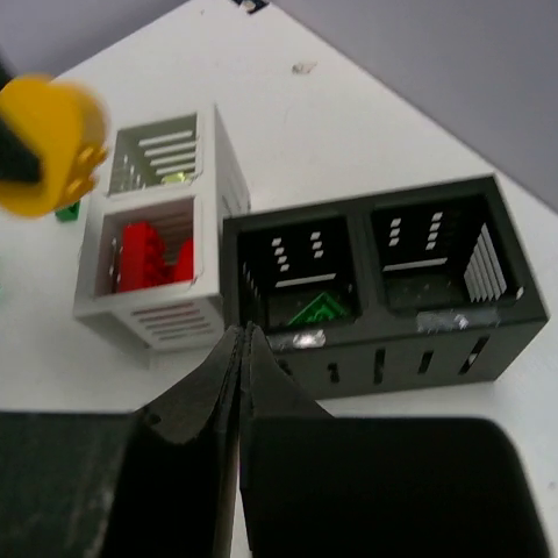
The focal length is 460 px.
If the black container at (402, 290) were pushed a little toward the left edge of the frame, would it get farther from the centre?
=> no
Which half of the picture (right or left) would you mask so that the part of the black container at (402, 290) disappears?
=> right
